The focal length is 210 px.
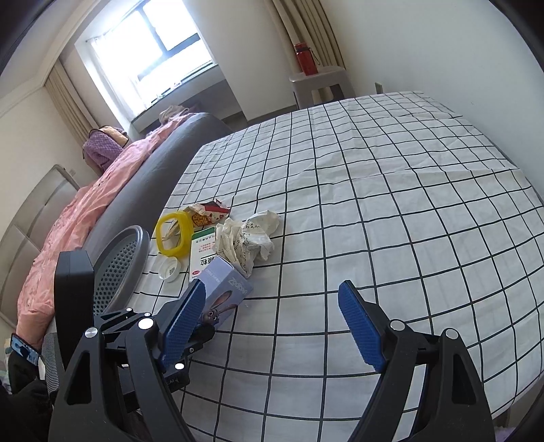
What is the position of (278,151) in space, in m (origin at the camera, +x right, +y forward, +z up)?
(0.013, 0.398, 0.152)

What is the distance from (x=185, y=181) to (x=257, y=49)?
1715mm

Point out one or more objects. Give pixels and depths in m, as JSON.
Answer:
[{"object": "red bottle", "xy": [306, 58], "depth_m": 0.772}]

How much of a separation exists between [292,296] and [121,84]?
3.254 m

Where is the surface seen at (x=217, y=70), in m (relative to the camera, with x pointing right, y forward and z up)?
(-0.563, 1.635, 1.608)

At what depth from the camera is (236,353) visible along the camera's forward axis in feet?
0.567

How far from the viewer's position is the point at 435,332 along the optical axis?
11.7 centimetres

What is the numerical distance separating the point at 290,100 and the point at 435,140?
6.011 feet

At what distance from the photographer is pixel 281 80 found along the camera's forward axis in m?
1.582

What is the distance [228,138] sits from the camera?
1.885ft

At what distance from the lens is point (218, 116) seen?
86.46 inches

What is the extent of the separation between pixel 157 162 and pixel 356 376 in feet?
2.883

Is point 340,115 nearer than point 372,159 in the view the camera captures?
No

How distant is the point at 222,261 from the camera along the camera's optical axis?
0.200m

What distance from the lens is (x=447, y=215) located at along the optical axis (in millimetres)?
175

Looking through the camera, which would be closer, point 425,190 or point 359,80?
point 425,190

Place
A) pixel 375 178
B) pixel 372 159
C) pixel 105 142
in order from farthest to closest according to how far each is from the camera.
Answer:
pixel 105 142 → pixel 372 159 → pixel 375 178

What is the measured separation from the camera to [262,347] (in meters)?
0.170
